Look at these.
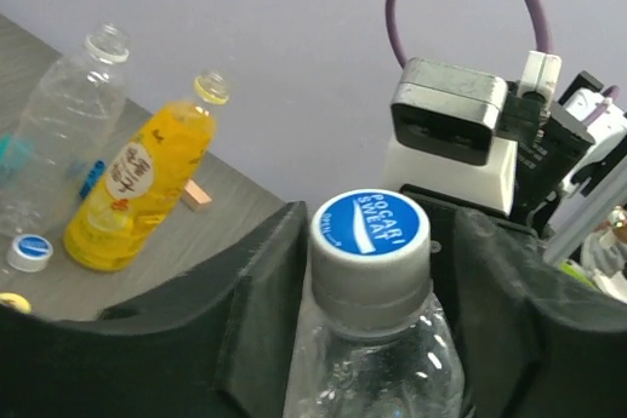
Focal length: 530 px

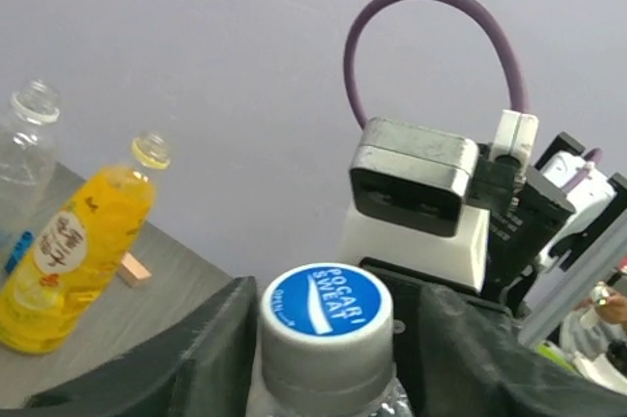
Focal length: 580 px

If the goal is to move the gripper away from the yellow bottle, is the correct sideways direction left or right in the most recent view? right
